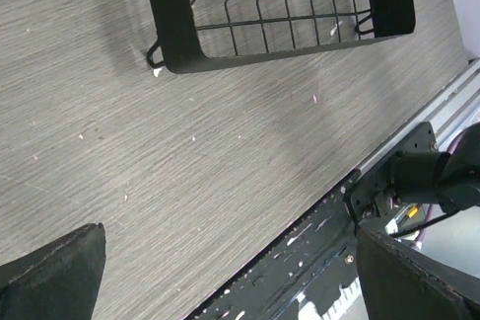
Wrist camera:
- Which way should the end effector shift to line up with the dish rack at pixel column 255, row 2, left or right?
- Right.
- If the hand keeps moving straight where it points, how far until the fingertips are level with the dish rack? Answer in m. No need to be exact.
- 0.31 m.
